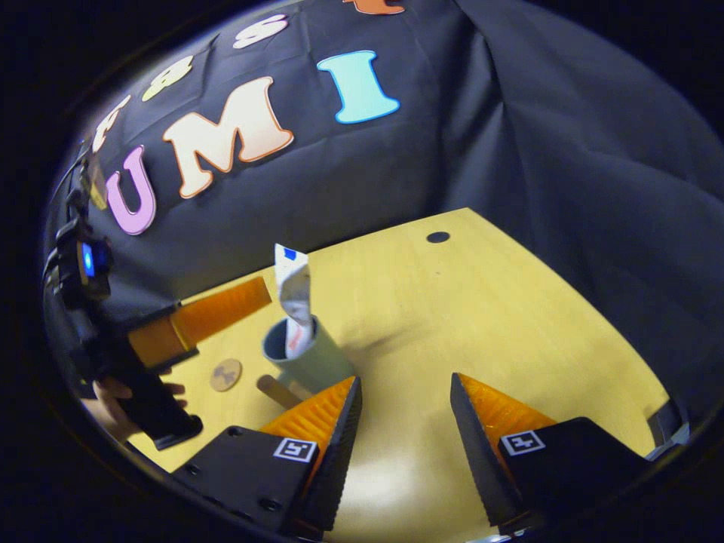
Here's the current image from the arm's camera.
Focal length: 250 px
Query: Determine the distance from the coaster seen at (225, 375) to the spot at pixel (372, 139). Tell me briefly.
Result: They're about 67.7 centimeters apart.
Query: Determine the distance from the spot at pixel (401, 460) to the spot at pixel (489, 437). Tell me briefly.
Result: They're about 17.4 centimeters apart.
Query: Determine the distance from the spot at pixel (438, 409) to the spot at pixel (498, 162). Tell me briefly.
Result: They're about 73.8 centimeters apart.
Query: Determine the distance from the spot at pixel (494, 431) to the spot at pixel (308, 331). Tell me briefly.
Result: They're about 19.2 centimeters apart.
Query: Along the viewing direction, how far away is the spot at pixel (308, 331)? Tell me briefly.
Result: It's 22.8 centimeters away.
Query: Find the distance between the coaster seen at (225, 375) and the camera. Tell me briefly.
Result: 34.0 centimeters from the camera.
